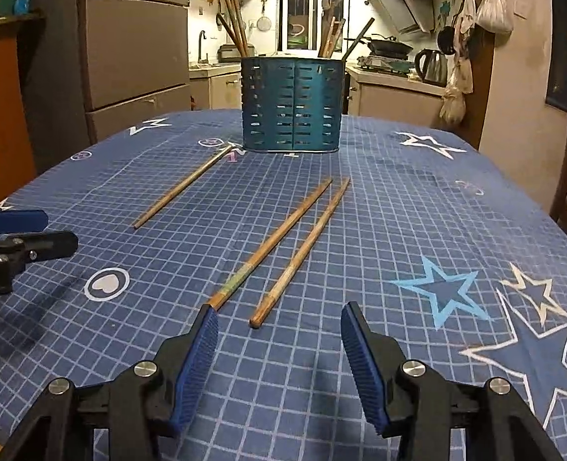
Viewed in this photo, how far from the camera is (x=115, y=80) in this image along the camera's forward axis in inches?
29.37

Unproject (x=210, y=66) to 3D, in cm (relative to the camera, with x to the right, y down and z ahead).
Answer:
(-50.3, -113.9, 186.7)

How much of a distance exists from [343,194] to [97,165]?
370mm

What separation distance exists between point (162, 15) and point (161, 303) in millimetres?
1109

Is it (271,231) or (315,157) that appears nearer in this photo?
(271,231)

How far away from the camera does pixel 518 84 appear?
3.188 feet

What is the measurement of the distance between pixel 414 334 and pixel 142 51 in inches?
42.18

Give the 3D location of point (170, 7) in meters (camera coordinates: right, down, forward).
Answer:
(-0.420, -0.832, 0.865)

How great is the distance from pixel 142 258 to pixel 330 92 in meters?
0.330

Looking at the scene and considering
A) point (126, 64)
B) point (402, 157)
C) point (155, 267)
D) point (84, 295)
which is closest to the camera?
point (84, 295)

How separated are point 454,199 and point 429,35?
2093 millimetres

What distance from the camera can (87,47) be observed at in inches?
23.54

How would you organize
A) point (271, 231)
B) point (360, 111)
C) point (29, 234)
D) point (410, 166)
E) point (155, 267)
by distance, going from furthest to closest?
point (360, 111) → point (410, 166) → point (271, 231) → point (155, 267) → point (29, 234)

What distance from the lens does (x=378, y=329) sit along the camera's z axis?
16.6 cm

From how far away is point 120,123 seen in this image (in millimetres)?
813

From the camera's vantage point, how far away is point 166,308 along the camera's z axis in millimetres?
178

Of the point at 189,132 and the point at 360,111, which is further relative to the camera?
the point at 360,111

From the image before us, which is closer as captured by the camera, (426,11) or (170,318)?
(170,318)

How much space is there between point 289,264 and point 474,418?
0.528 feet

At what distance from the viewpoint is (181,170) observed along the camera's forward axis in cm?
38.0

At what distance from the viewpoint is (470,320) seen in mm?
169

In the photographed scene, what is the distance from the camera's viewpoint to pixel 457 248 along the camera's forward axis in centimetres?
23.6

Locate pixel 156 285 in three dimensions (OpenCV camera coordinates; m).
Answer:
(-0.087, 0.038, 0.195)
